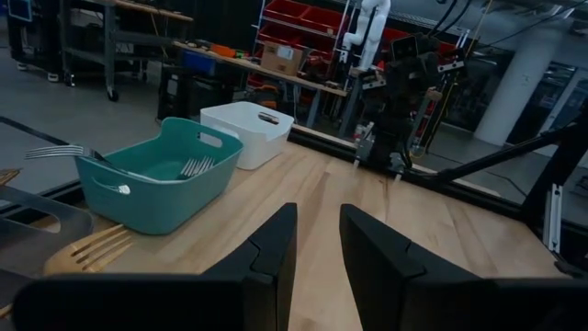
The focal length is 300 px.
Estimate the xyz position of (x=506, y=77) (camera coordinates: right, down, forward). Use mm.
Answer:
(3221, -1385, 4496)

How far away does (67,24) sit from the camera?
314.3 centimetres

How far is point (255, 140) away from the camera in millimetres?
541

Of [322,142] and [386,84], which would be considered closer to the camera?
[386,84]

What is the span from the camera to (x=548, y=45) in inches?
167.80

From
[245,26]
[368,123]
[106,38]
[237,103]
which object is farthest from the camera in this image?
[245,26]

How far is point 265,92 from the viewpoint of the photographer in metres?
2.819

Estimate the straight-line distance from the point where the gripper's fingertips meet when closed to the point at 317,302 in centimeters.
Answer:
24.5

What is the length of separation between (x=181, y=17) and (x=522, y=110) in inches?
201.05

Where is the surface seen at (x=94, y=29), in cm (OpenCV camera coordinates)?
(-226.7, -155.5, 330.5)

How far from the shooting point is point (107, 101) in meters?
3.185

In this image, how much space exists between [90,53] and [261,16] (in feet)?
7.036

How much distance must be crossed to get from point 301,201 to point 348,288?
0.187 metres

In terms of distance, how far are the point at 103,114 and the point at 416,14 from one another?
4204 millimetres

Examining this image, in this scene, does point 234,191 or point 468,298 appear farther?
point 234,191

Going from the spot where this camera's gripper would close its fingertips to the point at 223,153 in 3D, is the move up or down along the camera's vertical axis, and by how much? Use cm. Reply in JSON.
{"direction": "up", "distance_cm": 4.4}

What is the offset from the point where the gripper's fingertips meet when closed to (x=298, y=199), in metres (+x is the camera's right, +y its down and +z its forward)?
(-0.006, 0.035, 0.404)

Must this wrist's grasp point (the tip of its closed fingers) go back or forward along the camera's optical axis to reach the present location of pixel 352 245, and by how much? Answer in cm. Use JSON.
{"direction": "back", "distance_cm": 2.0}

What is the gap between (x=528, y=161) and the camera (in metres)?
4.431

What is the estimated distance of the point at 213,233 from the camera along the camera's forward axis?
0.377 meters

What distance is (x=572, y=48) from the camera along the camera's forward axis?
4.206 m

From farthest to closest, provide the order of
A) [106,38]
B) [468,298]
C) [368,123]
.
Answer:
[106,38], [368,123], [468,298]

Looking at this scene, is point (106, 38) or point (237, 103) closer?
point (237, 103)

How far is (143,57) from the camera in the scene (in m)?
3.627

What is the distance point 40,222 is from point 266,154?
36.4cm

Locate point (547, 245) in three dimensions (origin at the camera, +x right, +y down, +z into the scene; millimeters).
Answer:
(515, 157, 603)

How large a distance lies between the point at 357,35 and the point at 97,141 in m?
2.259
